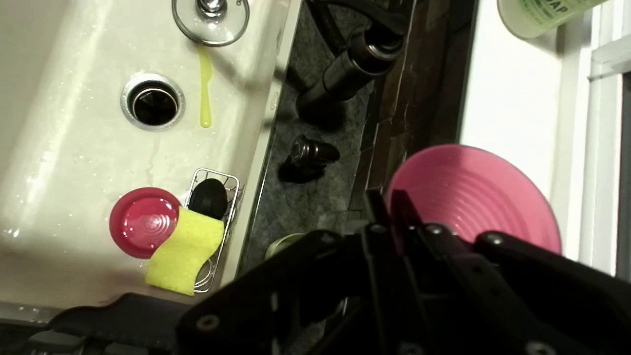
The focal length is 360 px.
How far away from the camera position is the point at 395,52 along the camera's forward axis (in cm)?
34.4

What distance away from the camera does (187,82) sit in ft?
2.36

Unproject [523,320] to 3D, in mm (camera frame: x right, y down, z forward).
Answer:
(43, 30, 76)

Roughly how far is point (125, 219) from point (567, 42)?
2.225ft

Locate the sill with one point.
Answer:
(512, 99)

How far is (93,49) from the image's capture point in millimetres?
670

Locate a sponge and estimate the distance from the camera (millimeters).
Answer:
(185, 251), 525 millimeters

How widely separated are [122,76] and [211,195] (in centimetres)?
31.5

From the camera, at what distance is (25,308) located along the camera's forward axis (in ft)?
1.44

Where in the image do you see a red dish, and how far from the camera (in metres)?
(145, 222), 0.646 metres

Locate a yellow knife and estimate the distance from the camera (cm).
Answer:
[205, 93], 72.7 cm

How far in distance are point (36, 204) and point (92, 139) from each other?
140 millimetres

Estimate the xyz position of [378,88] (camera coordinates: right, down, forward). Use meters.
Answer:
(0.096, -0.142, 0.571)

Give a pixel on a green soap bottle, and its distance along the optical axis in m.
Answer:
(537,15), 0.311 m

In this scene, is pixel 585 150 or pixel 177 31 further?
pixel 177 31

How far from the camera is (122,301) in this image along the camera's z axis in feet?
1.39

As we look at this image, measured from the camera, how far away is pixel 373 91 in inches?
23.25

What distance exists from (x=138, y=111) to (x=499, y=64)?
62.0cm

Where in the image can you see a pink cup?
(477, 189)

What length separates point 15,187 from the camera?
0.60m

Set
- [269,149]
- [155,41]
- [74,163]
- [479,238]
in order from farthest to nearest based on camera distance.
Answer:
[155,41]
[74,163]
[269,149]
[479,238]

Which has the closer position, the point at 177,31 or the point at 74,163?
the point at 74,163

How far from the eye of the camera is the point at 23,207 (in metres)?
0.60
